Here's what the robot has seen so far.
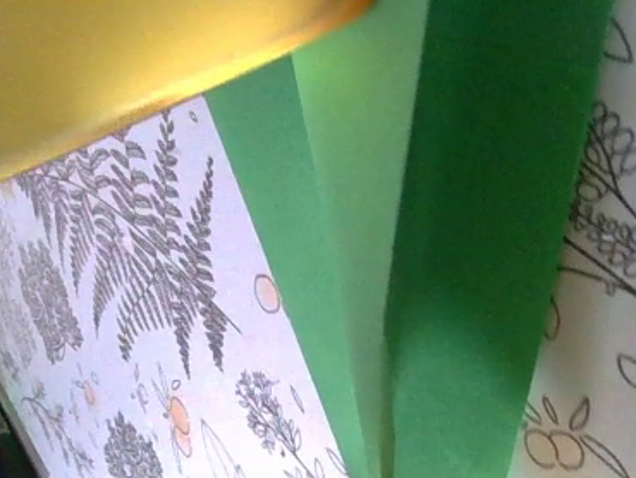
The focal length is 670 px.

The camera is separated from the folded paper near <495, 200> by 0.082 m.
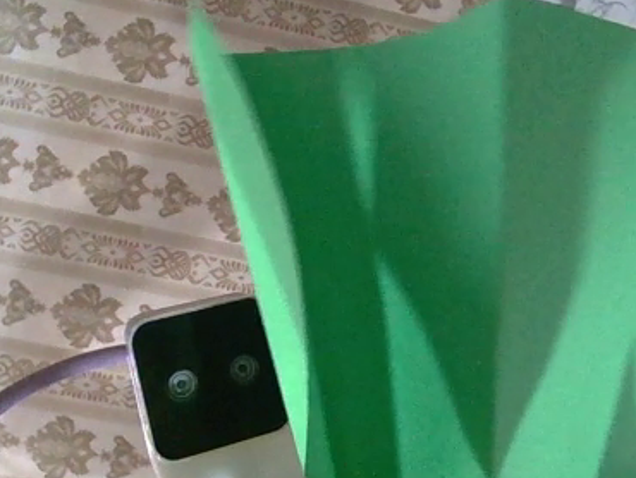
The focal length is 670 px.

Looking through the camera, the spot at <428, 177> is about 0.116 m away.
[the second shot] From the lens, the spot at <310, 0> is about 0.732 m away.
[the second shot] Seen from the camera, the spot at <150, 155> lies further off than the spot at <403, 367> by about 0.597 m.
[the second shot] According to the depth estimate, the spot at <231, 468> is 0.191 m from the camera.
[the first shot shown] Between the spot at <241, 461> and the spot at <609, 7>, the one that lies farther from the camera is the spot at <241, 461>.
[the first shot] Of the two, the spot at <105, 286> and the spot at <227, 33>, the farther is the spot at <105, 286>.
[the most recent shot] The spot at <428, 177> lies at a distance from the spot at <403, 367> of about 0.033 m.
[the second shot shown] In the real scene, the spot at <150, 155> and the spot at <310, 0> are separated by 0.238 m, point to point.
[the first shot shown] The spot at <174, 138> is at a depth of 0.152 m.
